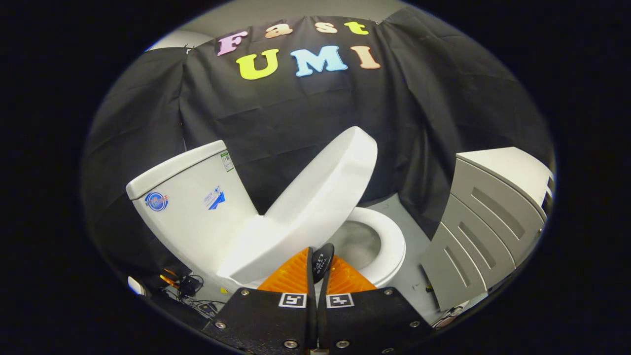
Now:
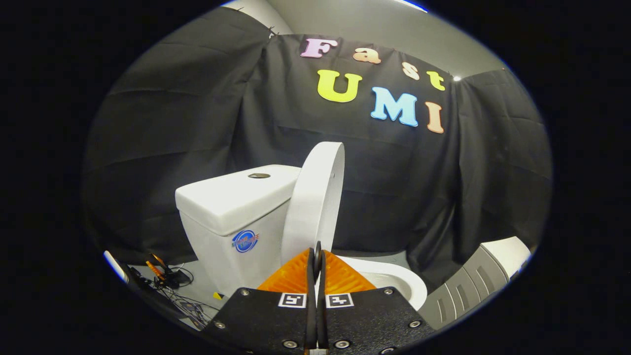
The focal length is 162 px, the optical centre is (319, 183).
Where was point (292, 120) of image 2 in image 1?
[227, 108]
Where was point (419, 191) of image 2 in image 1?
[380, 127]
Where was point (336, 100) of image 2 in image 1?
[261, 77]
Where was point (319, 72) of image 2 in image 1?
[238, 61]
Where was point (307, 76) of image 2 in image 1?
[228, 68]
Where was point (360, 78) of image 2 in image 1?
[276, 50]
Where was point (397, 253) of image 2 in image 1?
[388, 197]
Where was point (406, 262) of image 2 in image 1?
[401, 205]
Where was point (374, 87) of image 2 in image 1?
[292, 52]
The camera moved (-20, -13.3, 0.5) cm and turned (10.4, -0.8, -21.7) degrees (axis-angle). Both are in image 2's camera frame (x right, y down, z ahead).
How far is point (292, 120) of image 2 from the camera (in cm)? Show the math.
Same point in image 1: (227, 108)
Lens distortion: too large to triangulate
Depth by eye ≈ 93.3 cm
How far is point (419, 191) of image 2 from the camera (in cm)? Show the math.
Same point in image 1: (380, 127)
Lens distortion: too large to triangulate
Depth by eye ≈ 100.3 cm
